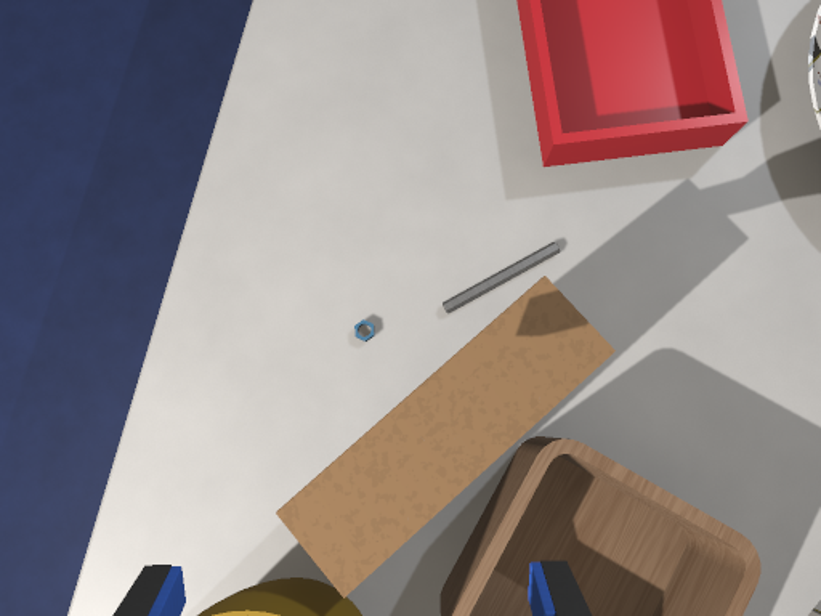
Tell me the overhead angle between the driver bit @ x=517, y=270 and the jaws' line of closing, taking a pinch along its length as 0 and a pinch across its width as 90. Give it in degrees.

roughly 28 deg

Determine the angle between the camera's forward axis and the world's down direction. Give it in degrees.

roughly 10 deg

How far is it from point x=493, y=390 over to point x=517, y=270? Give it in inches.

roughly 4.2 in

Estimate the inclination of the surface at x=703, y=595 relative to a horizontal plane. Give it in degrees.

roughly 90 deg

